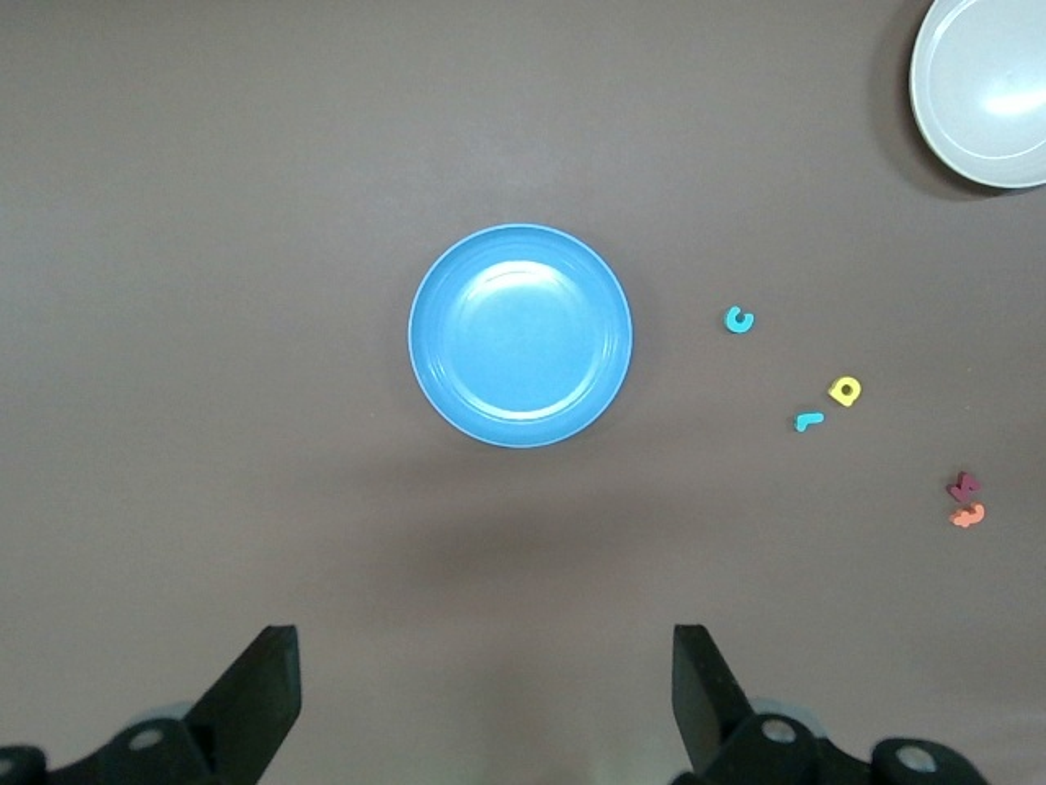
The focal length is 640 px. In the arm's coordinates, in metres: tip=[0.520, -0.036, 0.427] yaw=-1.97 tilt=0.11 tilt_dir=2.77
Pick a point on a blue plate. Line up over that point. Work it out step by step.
Blue plate: pixel (520, 322)
Where the gripper would land: (515, 378)
Gap right in the image ≈ 0.006 m
Gap up in the image ≈ 0.050 m
Image right, in the arm's axes = (cos(yaw), sin(yaw)) = (cos(-1.97), sin(-1.97)) = (-0.389, -0.921)
Image up, in the arm's axes = (-sin(yaw), cos(yaw)) = (0.921, -0.389)
Move = gap right × image right + gap up × image up = 0.006 × (-0.389, -0.921) + 0.050 × (0.921, -0.389) = (0.044, -0.025) m
Target = tip + move = (0.520, -0.036) + (0.044, -0.025) = (0.564, -0.061) m
Length of the move = √(0.044² + (-0.025)²) = 0.051 m
Lined up to begin with (within 0.02 m)? 0.051 ≥ 0.02, so no
